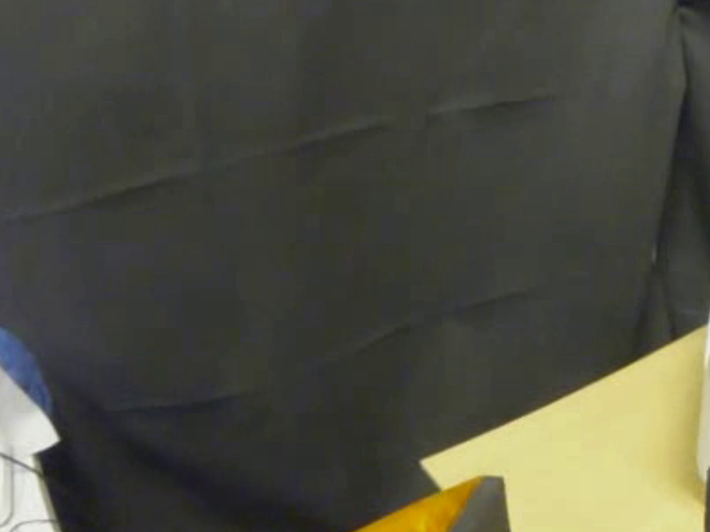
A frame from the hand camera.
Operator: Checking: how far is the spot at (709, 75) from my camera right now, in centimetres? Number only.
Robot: 103.0
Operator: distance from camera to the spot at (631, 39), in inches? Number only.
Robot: 39.4
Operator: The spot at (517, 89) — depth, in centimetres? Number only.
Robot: 96.7
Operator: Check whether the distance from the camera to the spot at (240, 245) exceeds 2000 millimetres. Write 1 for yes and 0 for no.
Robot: 0
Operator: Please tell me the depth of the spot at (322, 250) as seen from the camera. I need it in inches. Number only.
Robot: 37.4
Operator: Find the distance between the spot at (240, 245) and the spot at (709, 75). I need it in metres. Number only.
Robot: 1.074
